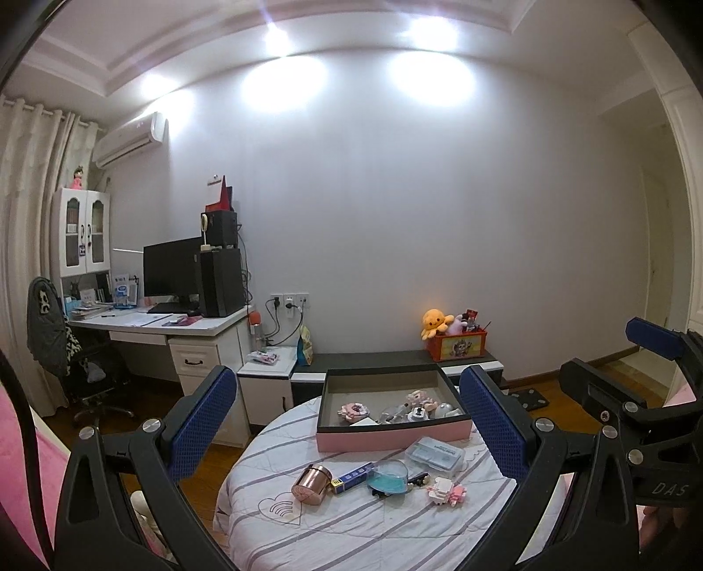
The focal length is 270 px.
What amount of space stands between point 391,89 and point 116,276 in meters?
2.52

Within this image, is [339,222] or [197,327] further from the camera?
[339,222]

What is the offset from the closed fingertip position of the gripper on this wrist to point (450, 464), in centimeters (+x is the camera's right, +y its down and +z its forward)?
(15.5, 22.1, 18.4)

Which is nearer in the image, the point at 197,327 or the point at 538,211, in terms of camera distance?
the point at 197,327

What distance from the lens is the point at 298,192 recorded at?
1523mm

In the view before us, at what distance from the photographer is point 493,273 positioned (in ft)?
5.04

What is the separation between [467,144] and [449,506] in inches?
71.79

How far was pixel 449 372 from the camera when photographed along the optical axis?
1.28 m

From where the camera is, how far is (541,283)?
5.011ft

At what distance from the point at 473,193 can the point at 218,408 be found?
1752 mm

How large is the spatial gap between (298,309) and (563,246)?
1931 millimetres

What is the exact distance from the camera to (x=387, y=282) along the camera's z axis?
1.57 metres

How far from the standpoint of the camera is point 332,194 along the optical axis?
4.977 feet

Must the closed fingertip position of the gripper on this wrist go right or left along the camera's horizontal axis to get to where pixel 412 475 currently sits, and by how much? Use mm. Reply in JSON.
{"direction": "right", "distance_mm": 103}

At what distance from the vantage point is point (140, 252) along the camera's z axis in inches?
64.09

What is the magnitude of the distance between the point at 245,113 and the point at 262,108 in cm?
12.9

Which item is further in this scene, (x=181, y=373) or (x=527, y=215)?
(x=527, y=215)

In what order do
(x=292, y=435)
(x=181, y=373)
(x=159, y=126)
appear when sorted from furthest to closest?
(x=159, y=126)
(x=181, y=373)
(x=292, y=435)

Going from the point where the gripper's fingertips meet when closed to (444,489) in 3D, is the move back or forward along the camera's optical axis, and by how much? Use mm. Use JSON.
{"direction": "forward", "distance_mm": 141}

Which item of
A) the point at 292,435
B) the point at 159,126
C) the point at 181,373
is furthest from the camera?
the point at 159,126

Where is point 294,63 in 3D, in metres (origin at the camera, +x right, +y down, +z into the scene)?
(-0.362, -1.615, 1.403)

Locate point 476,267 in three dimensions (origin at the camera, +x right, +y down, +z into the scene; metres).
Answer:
(0.815, -0.134, 1.538)

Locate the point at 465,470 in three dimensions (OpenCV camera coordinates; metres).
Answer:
(0.187, 0.282, 0.322)

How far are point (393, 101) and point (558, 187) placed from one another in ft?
4.42

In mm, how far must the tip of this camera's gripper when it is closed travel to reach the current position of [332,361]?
1437

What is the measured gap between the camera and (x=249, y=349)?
1.50 metres

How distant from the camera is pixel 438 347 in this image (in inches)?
55.64
